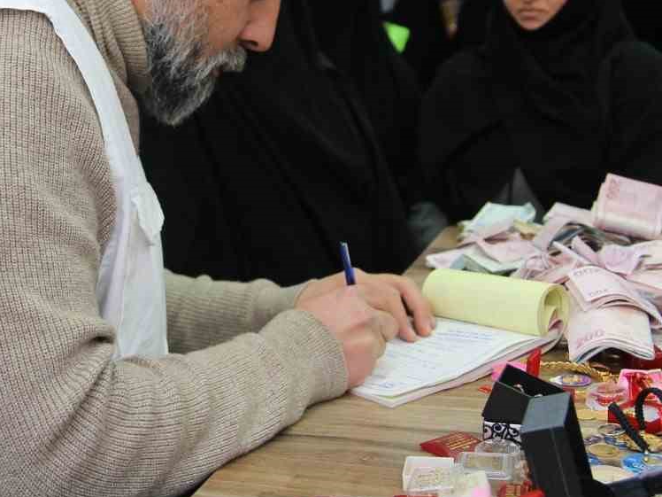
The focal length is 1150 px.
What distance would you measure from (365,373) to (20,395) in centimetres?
59

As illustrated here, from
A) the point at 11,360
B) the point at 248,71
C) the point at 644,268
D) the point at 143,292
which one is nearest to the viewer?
the point at 11,360

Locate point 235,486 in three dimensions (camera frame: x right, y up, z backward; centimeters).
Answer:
(-11, -27, -132)

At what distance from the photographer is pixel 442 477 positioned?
1316 mm

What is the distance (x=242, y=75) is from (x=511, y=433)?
1941 millimetres

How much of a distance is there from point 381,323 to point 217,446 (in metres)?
0.44

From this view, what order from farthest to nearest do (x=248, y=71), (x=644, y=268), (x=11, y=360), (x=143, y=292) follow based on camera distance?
(x=248, y=71) > (x=644, y=268) > (x=143, y=292) > (x=11, y=360)

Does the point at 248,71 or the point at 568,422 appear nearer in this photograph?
the point at 568,422

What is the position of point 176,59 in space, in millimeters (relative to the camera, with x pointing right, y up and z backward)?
(-220, 268, -1612)

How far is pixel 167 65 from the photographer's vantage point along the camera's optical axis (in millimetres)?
1618

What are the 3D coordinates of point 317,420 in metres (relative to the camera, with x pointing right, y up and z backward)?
(-0.02, -0.22, -1.53)

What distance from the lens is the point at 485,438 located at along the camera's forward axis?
1438 mm

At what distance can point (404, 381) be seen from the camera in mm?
1670

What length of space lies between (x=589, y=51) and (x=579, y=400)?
2.08 metres

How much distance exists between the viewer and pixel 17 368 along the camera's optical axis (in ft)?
3.89

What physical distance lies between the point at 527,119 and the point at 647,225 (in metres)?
1.14

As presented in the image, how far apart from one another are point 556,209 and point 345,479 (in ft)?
4.42

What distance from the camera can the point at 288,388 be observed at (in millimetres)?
1477

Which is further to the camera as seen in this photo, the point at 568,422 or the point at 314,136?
the point at 314,136

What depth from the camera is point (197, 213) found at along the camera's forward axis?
3042 mm

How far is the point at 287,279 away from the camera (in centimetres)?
313

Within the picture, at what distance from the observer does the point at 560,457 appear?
118 centimetres

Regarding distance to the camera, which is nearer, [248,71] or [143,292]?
[143,292]
